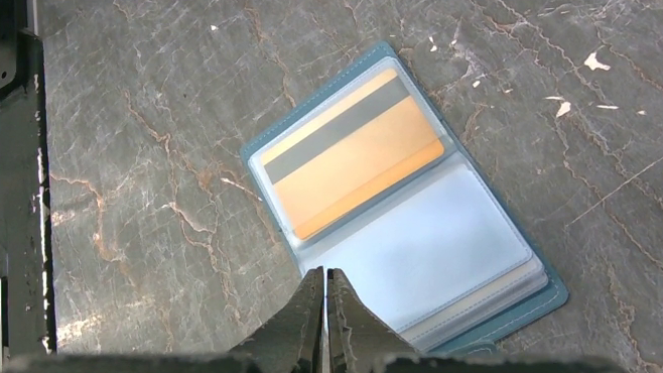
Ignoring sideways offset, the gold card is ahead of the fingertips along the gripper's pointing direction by 90 millimetres.
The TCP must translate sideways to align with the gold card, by 21 millimetres right.
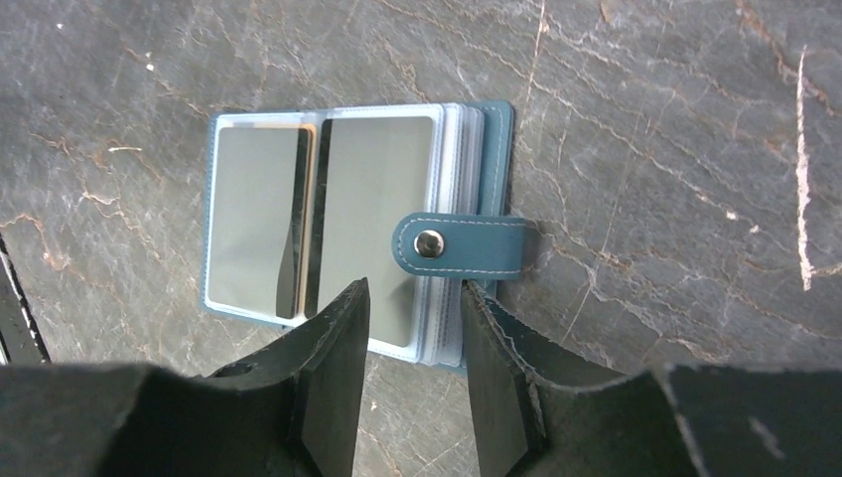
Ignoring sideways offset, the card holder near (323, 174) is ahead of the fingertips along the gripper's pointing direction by 53 millimetres.
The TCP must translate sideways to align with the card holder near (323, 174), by 38 millimetres left.
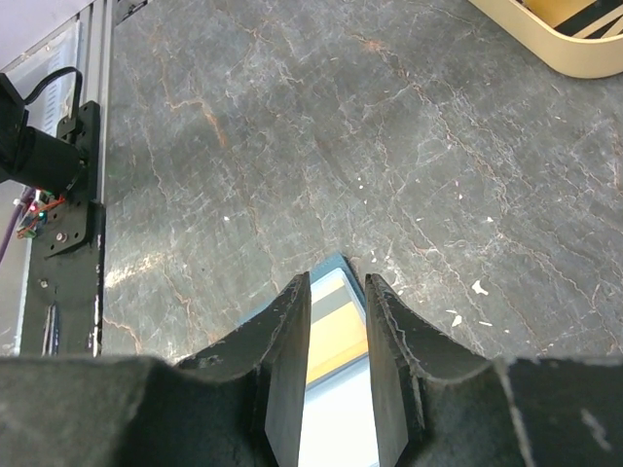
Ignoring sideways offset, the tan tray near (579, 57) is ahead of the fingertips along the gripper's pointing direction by 163 millimetres.
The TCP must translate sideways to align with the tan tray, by 146 millimetres right.
